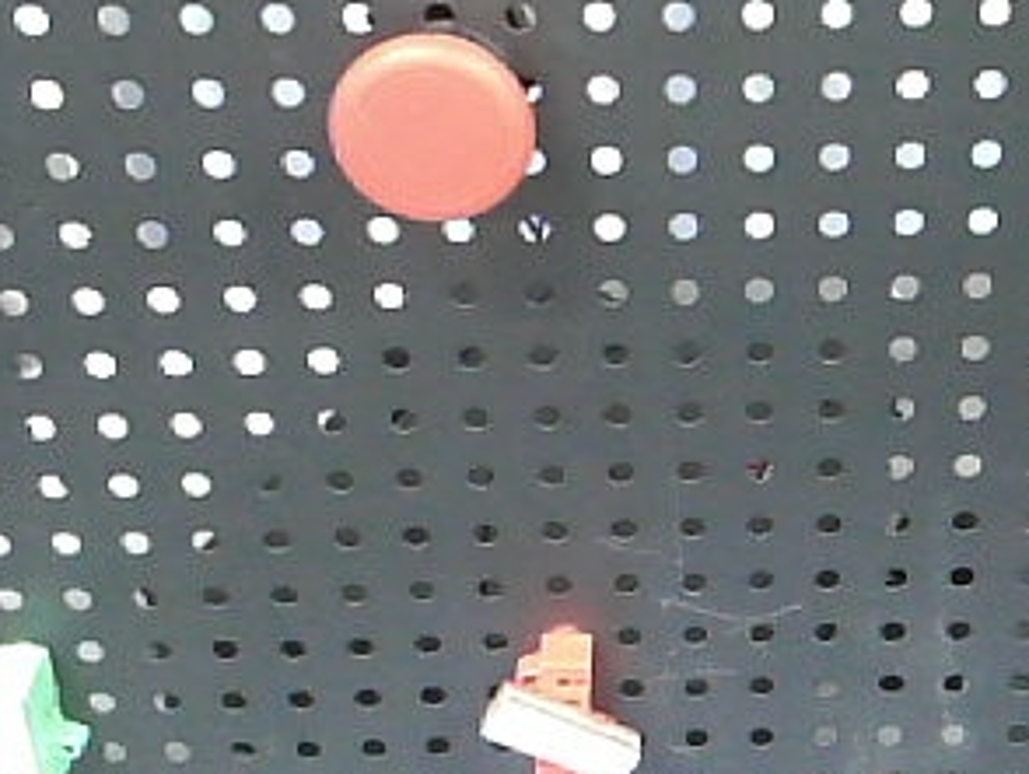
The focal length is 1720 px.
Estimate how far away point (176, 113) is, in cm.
34.8
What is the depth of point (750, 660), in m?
0.42
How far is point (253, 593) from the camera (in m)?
0.40
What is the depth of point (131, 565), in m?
0.40
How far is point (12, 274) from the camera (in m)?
0.37
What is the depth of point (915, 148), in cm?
35.7
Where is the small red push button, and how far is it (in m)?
(428, 127), 0.326 m
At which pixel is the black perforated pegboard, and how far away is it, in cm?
(936, 236), 36.6 cm
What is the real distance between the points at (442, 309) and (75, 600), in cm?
12.1
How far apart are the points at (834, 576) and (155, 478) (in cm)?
15.7
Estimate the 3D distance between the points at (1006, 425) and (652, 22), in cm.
12.3
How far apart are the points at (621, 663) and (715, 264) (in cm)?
11.0
